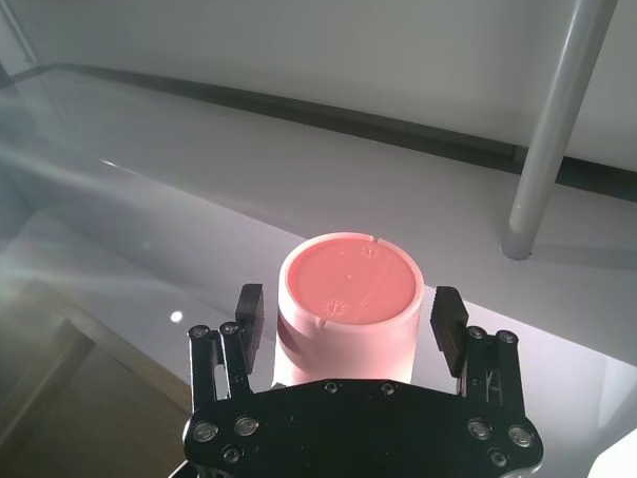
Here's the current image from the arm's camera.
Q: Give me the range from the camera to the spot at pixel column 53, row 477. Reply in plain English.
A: 126.6 centimeters or so.
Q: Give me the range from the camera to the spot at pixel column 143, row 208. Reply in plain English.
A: 116.3 centimeters or so.
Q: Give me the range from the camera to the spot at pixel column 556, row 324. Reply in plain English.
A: 60.7 centimeters or so.
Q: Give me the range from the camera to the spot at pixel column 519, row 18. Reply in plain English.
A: 69.3 centimeters or so.
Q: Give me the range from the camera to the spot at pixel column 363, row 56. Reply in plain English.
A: 92.7 centimeters or so.
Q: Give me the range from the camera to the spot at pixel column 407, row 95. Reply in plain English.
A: 93.1 centimeters or so.
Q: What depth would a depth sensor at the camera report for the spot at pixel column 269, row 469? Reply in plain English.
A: Depth: 10.1 centimeters.
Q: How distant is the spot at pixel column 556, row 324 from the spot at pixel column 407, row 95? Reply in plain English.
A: Close to 57.3 centimeters.
